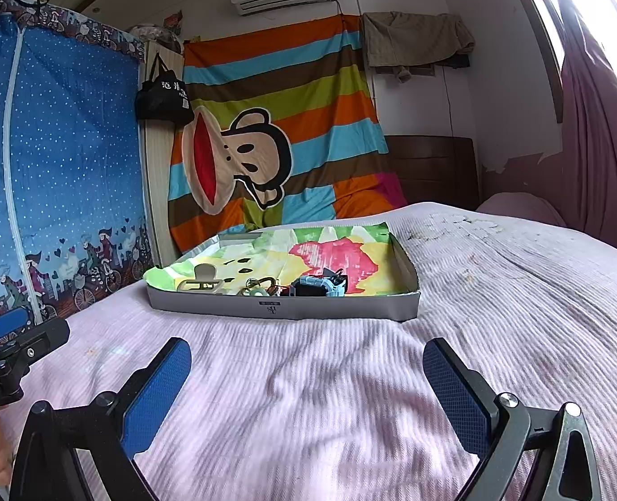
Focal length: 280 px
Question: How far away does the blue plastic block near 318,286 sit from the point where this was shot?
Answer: Roughly 0.291 m

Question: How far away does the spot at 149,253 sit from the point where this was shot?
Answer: Roughly 1.230 m

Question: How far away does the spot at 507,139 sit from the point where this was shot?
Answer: Roughly 1.153 m

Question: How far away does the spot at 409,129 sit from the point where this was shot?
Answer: Roughly 1.583 m

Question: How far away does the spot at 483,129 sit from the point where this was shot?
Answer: Roughly 1.388 m

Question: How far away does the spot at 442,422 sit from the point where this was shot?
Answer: Roughly 0.138 m

